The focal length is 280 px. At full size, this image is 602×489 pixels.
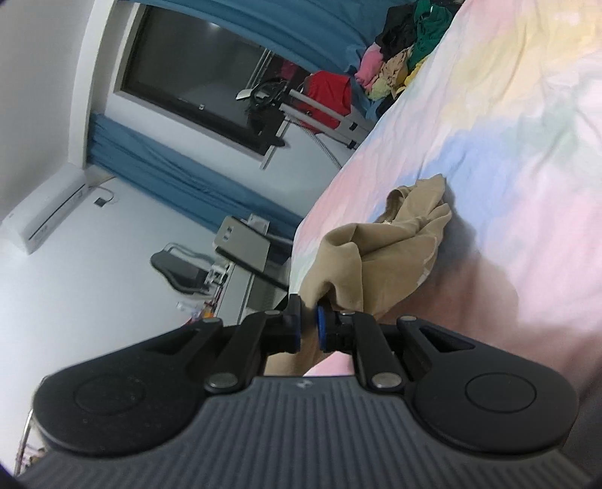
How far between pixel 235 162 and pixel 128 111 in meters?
1.055

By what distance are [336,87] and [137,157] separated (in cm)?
170.5

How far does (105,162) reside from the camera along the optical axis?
1979 millimetres

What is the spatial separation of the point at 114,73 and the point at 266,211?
5.736 ft

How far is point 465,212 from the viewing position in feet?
1.131

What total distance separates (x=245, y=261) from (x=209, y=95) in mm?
1295

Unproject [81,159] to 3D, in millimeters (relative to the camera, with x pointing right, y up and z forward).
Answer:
(-1950, 641, 1783)

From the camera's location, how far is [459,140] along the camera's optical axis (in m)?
0.408

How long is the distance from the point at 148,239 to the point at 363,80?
1.842m

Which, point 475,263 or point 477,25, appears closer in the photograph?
point 475,263

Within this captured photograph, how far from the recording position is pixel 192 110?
191.2 centimetres

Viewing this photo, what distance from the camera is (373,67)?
126.7cm

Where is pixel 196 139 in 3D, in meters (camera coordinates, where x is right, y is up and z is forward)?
(-0.838, 0.722, 1.948)

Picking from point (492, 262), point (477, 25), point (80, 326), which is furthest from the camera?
point (80, 326)

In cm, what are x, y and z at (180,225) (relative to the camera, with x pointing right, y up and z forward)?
(-105.7, 6.8, 219.6)

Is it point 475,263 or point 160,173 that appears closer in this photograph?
point 475,263

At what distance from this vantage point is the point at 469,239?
32.0cm

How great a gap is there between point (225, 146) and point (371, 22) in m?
1.348

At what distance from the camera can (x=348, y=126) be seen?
4.641 ft

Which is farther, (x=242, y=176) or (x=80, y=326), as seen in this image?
(x=242, y=176)

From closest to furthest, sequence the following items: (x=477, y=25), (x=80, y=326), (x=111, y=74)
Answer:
(x=477, y=25) < (x=80, y=326) < (x=111, y=74)

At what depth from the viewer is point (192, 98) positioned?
1.863 m

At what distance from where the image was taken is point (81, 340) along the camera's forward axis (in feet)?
3.708
